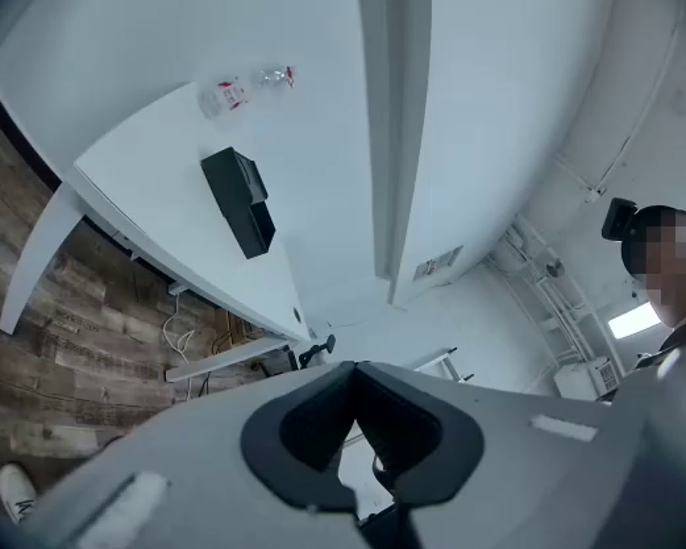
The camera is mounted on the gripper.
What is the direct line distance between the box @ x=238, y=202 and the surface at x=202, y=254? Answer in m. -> About 0.180 m.
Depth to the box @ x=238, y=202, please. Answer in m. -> It's about 0.406 m away.
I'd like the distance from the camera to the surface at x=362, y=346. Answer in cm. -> It's 200.0 cm away.
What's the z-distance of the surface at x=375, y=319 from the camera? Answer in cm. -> Maybe 210.8 cm.
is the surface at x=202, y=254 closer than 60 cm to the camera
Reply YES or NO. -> YES
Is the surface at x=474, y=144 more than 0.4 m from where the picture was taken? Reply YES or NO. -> YES
